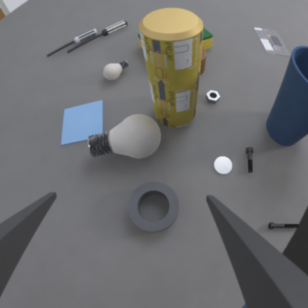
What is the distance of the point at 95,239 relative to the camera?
8.16 inches

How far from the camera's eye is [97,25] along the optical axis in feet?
1.249

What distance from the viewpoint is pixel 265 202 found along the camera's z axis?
0.671 ft

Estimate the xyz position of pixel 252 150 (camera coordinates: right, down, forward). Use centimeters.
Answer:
(11.5, -0.4, 22.2)

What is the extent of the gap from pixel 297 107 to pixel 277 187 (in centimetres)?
9.6

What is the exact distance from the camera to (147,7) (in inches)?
15.46

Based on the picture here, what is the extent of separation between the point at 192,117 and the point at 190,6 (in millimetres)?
324

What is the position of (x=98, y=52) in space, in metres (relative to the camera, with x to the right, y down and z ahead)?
(-0.100, -0.186, 0.335)

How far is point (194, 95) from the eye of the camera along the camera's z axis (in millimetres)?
206

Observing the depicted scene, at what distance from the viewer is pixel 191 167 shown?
23.1 centimetres

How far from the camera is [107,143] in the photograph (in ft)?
0.706

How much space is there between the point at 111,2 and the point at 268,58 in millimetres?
405

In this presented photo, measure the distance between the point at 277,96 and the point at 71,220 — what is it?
0.276 metres

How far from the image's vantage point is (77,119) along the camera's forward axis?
10.71 inches

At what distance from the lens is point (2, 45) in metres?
0.435

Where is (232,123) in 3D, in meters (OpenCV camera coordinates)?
(0.100, -0.039, 0.248)
